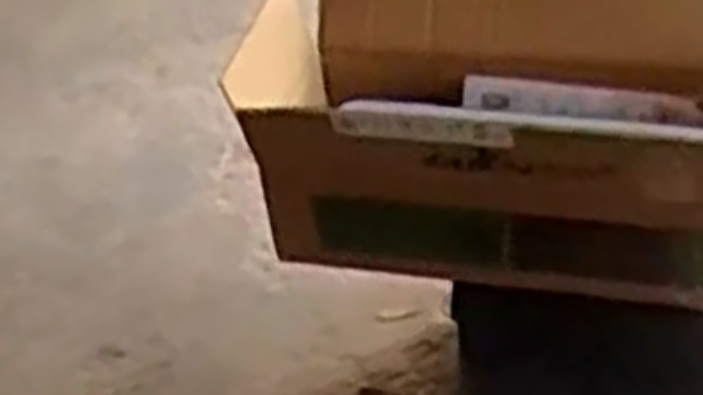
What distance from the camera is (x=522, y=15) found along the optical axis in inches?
40.08

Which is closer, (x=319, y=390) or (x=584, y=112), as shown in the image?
(x=584, y=112)

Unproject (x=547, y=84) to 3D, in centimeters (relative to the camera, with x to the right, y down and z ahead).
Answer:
(15.4, -8.9, 103.8)

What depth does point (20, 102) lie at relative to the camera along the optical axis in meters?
1.539

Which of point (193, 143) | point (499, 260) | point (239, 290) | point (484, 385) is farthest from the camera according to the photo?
point (193, 143)

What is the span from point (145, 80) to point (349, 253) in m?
0.605

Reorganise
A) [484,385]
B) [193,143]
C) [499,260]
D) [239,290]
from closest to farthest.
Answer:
[499,260], [484,385], [239,290], [193,143]

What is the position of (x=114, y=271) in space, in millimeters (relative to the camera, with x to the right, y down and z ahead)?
(-236, 74, 1315)

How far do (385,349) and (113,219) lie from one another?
0.360 m

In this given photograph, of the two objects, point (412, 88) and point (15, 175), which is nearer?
point (412, 88)

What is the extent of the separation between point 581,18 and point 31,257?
24.95 inches

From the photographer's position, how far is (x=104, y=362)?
4.046 ft

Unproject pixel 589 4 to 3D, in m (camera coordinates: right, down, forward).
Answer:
(0.181, -0.146, 0.997)

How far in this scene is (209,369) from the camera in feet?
3.966

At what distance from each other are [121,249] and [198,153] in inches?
5.23

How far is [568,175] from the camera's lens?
893 mm

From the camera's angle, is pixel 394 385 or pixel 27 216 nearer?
pixel 394 385

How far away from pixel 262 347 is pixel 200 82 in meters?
0.431

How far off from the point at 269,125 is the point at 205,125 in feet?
1.687

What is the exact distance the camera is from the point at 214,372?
120.3cm

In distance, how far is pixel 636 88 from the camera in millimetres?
1010

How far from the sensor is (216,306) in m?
1.269

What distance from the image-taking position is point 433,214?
0.952 m
